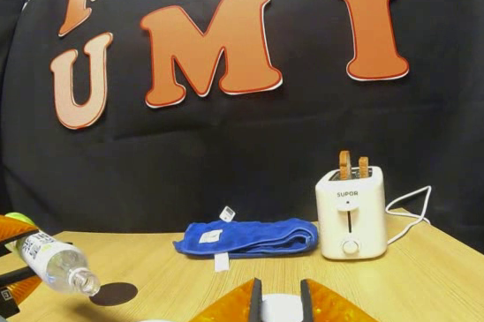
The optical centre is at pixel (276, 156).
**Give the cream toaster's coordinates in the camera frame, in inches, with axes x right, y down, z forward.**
[4.6, 3.9, 16.6]

